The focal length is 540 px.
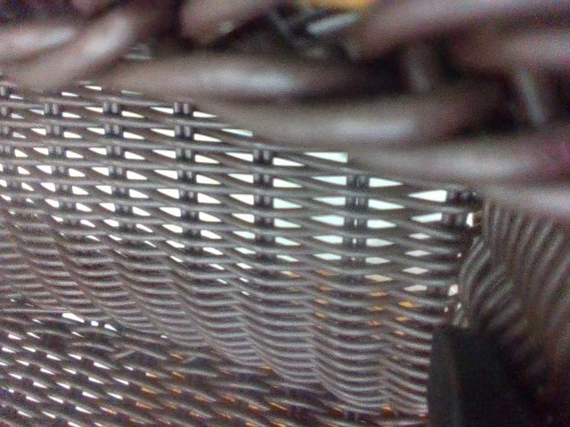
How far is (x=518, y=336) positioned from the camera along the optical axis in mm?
119

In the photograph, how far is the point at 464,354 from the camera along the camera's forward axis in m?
0.108

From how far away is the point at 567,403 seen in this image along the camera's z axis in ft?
0.327

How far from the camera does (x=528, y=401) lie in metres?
0.110

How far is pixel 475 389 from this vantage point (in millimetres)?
96

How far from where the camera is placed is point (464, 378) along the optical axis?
0.099 meters

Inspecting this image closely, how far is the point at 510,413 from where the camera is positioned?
0.289 ft

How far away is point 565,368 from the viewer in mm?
101

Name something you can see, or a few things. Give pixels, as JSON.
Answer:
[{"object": "dark weave", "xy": [223, 231]}]
